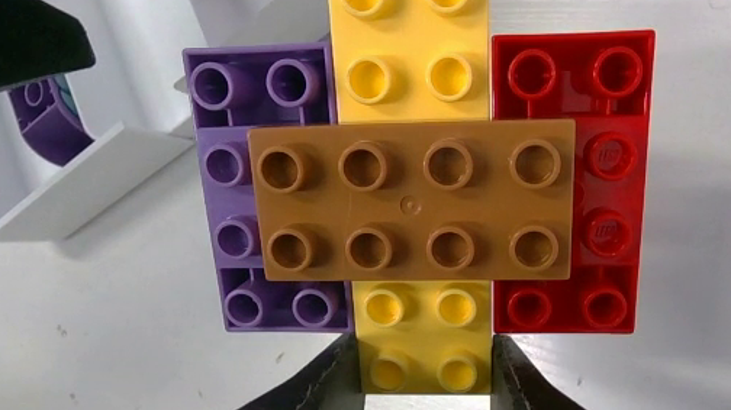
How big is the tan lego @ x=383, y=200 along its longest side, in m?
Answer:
It measures roughly 0.061 m.
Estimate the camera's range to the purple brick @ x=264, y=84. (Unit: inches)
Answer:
Approximately 4.8 in.
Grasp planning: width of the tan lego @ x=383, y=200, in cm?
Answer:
I'd estimate 3.0 cm.
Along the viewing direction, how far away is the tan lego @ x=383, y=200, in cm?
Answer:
Roughly 10.9 cm from the viewpoint.
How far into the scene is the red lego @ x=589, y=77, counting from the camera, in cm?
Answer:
I'd estimate 11.3 cm.
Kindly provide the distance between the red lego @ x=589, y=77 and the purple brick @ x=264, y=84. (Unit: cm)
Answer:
~6.9 cm
